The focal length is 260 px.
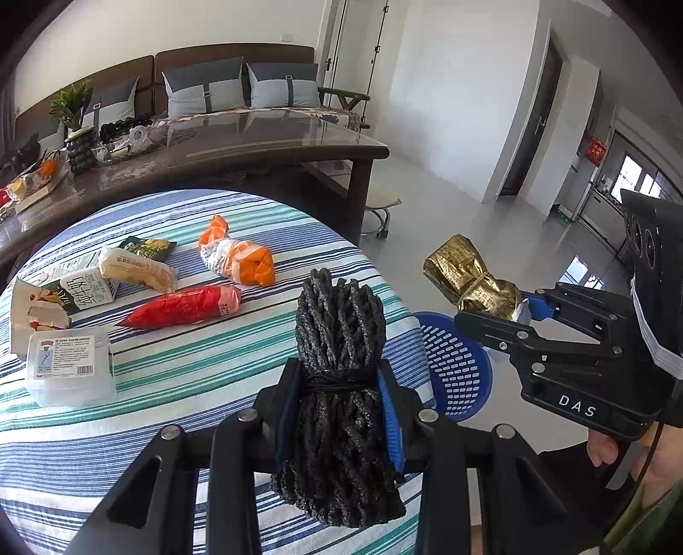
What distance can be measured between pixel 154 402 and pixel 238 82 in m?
2.030

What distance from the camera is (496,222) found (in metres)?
1.694

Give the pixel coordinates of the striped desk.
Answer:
(192, 384)

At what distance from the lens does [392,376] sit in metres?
0.099

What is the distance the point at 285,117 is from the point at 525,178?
2976mm

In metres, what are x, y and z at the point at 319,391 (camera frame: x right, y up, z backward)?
(-0.007, -0.039, -0.101)

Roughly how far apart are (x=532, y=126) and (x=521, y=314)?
122.62 inches

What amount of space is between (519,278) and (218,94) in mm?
2219

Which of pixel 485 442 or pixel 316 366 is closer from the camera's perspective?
pixel 485 442

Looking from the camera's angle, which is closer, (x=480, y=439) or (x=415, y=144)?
(x=480, y=439)

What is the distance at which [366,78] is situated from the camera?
217.9cm

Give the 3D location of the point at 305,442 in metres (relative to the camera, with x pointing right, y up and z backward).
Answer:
(-0.012, -0.053, -0.084)

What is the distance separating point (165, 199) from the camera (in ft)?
1.195

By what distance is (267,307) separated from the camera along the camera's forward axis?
0.791ft

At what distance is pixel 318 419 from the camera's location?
0.092 meters

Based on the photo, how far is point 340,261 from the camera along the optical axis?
1.004ft

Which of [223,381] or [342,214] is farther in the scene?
[342,214]

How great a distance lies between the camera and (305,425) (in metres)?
0.090
